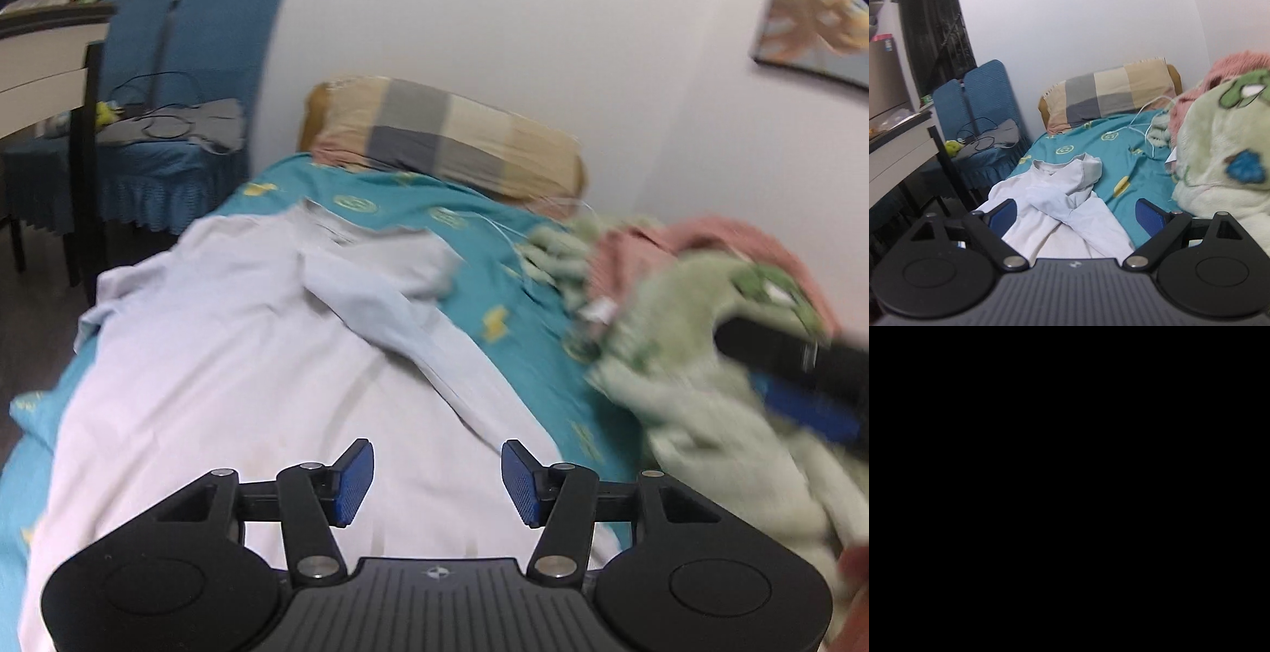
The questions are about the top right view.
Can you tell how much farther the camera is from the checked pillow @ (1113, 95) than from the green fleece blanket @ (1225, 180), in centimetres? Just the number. 77.4
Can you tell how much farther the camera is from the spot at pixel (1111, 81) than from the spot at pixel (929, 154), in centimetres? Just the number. 21.7
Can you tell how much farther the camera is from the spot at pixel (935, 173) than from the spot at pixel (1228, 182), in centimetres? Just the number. 100.2
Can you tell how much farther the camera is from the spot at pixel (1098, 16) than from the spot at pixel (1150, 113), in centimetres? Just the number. 14.3
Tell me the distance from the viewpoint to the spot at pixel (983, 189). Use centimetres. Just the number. 128.3
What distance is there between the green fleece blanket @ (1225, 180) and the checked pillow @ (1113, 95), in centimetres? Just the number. 85.2
